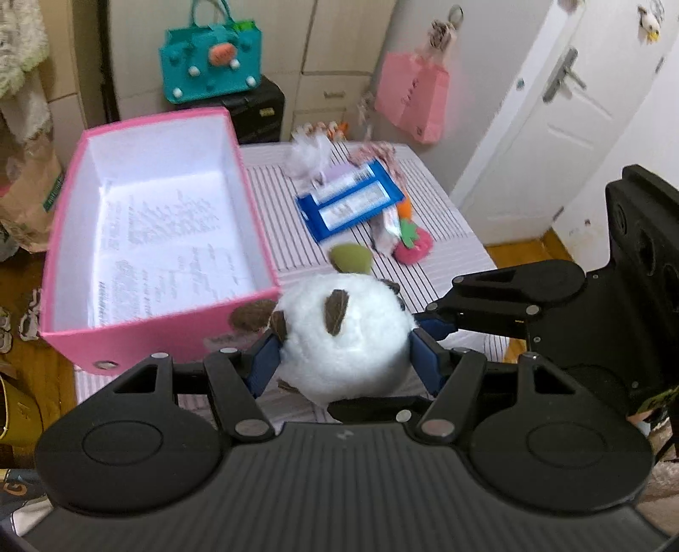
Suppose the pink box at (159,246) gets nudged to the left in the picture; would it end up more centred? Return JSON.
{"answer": "no"}
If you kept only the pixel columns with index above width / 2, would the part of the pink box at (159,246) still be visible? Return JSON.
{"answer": "no"}
